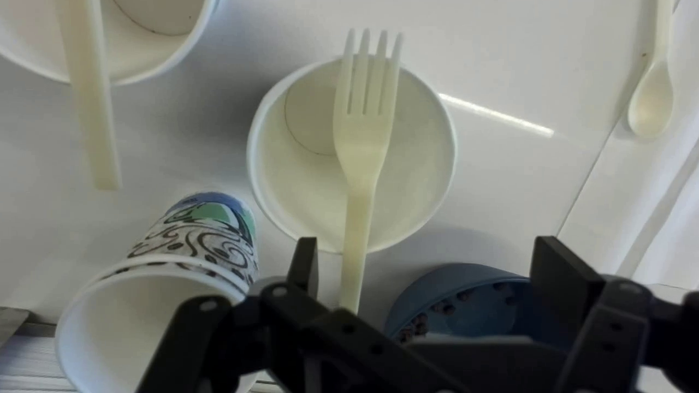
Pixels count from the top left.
From the viewpoint of this shot, is the spoon at (652, 103) under 200 mm away? Reply YES or NO.
NO.

I'm wondering how far the spoon at (652, 103) is from the blue bowl at (463, 275). Tell me briefly.
I get 189 mm.

Now find how far the pale fork at (363, 147) is from the pale utensil handle at (89, 103). Tell me briefly.
They're about 97 mm apart.

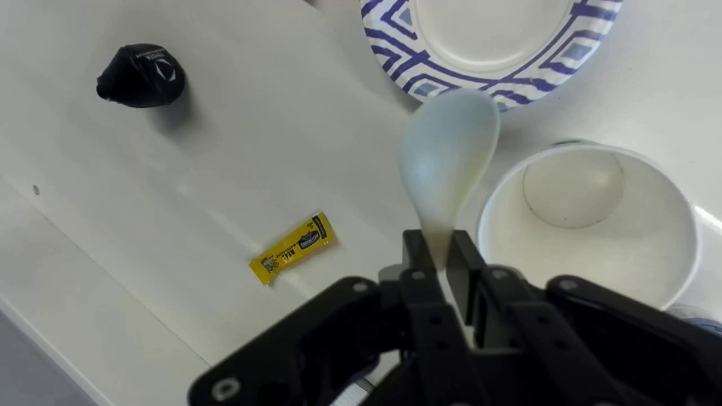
From the viewpoint of this shot, is the spot at pixel (302, 126) under 200 mm away? Reply YES or NO.
NO.

I'm wondering how far the spot at pixel (373, 101) is from the spot at pixel (154, 49). Tell me briefly.
I get 206 mm.

Now find how far the spot at pixel (405, 105) is from the spot at pixel (679, 91). Tell me briefly.
They're about 168 mm apart.

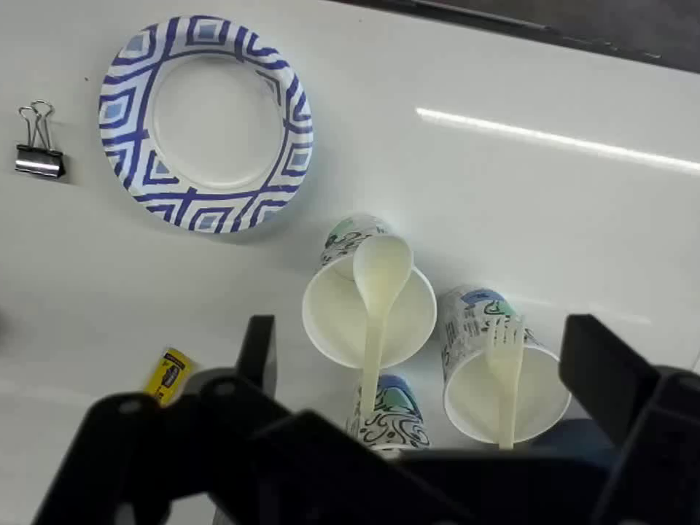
From the viewpoint of this shot, is the spot at pixel (133, 333) under 300 mm away? Reply YES or NO.
NO.

I'm wondering how far the spot at pixel (240, 273) is from the desk at (544, 226). Tell me briefly.
I get 256 mm.

Now find how far the spot at pixel (646, 79) is from the spot at pixel (627, 124). Tell me briefly.
They're about 33 mm apart.

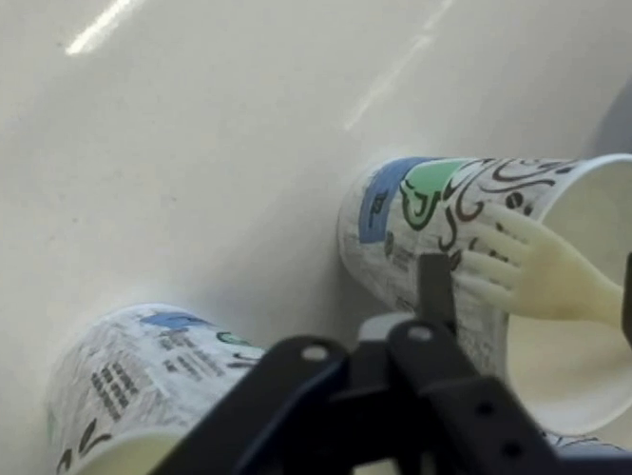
From the viewpoint of this shot, is the spot at pixel (176, 469) under 200 mm away? Reply YES or NO.
YES.

I'm wondering how far the fork at (562, 284) is from the cup at (414, 217). Tell me briefly.
I get 59 mm.

Now find how far the spot at pixel (228, 136) is from the spot at pixel (176, 469). Tell me briefly.
They're about 171 mm apart.

